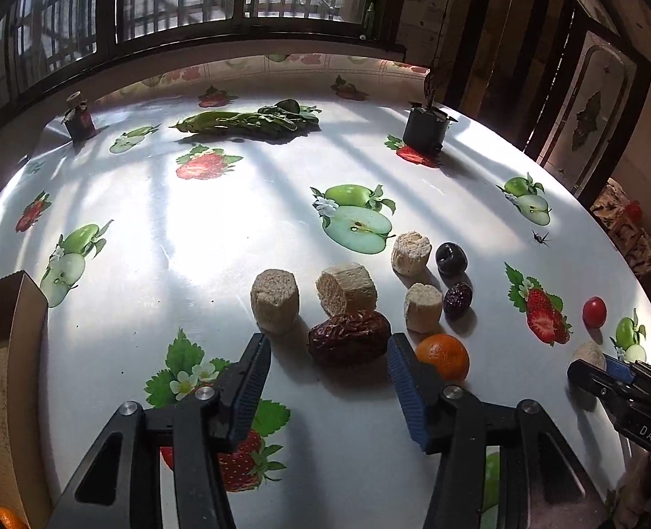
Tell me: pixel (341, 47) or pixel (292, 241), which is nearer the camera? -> Pixel (292, 241) is nearer.
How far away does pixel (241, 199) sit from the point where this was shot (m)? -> Looks like 0.23m.
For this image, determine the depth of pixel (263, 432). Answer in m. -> Roughly 0.12m.
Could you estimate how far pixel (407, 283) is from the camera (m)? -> I'd estimate 0.19m.
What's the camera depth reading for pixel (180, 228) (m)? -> Maybe 0.20m.
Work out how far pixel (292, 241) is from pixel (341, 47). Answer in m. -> Just about 1.18m.
